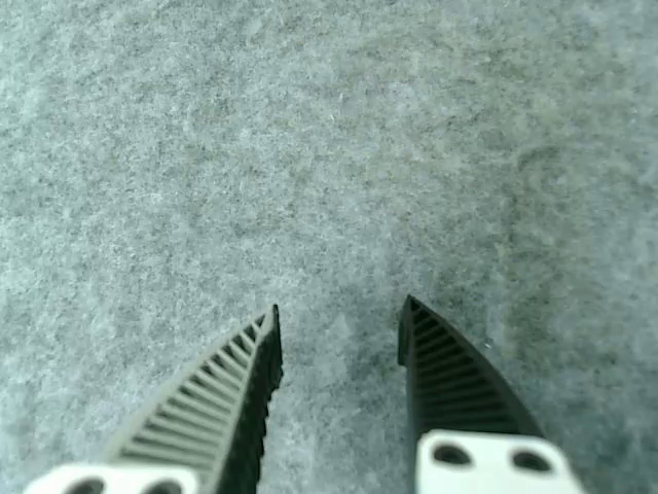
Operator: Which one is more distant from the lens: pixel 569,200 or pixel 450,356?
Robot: pixel 569,200
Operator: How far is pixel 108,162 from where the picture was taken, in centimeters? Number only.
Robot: 16.9
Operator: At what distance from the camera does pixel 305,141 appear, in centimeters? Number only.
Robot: 15.6
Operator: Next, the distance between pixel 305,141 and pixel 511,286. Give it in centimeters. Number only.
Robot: 7.9
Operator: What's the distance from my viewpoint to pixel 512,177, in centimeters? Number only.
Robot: 14.0
